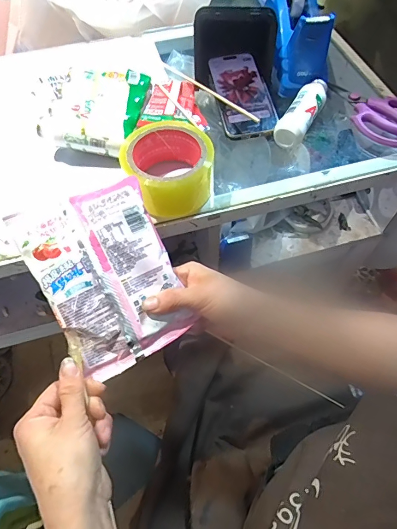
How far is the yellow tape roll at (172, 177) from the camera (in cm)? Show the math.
Opposite edges: (166, 120), (166, 221)
True size ≈ 11.7 cm
Apparent size = 221 - 120 = 101 px
Focal length ≈ 370 px
Distance from the camera = focal length * true size / apparent size = 370 * 11.7 / 101 = 42.9 cm
